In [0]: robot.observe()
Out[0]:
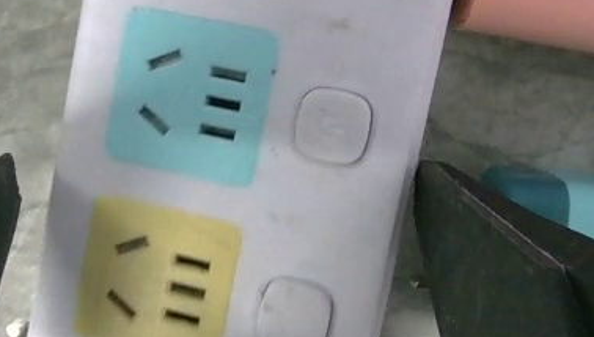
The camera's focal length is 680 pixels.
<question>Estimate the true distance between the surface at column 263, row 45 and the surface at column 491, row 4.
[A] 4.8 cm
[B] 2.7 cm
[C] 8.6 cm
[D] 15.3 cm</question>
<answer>[A]</answer>
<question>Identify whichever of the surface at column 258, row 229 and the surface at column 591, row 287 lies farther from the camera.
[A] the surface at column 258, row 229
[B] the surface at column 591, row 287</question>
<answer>[A]</answer>
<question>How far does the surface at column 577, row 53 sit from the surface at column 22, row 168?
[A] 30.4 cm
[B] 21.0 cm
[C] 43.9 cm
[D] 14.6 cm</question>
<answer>[D]</answer>
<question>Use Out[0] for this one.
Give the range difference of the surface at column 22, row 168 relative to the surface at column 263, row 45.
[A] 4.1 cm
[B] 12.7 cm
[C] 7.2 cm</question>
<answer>[A]</answer>
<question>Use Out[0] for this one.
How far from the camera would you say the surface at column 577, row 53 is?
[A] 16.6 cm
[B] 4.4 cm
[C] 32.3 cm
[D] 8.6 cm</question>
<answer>[A]</answer>
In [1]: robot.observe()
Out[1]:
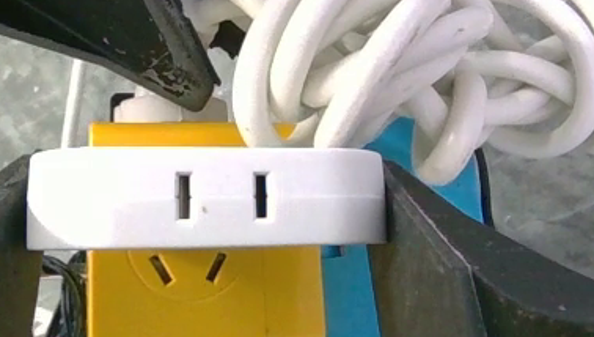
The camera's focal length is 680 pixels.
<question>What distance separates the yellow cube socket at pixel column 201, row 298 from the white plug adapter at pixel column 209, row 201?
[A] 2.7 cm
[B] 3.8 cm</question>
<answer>[B]</answer>
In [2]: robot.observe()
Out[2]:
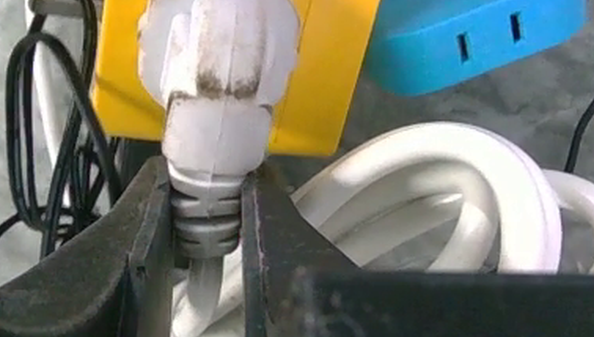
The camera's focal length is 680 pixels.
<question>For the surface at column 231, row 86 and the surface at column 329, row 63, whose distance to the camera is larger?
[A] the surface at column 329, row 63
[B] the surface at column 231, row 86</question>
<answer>[A]</answer>
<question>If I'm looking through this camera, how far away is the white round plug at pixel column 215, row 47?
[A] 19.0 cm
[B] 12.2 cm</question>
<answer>[B]</answer>
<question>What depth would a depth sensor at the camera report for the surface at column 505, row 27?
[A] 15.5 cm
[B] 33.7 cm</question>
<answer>[A]</answer>
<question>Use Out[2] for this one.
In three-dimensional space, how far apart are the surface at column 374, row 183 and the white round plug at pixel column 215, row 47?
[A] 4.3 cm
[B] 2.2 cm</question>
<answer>[A]</answer>
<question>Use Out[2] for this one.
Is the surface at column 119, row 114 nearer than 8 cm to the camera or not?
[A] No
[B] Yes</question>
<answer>[A]</answer>
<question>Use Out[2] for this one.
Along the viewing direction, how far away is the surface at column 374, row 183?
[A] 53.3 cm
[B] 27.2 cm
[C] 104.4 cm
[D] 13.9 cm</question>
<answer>[D]</answer>
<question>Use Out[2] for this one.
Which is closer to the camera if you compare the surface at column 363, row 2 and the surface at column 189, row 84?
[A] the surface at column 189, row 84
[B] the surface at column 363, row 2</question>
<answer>[A]</answer>
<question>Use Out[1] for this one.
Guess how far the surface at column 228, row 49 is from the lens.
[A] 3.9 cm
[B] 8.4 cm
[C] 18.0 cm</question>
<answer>[C]</answer>
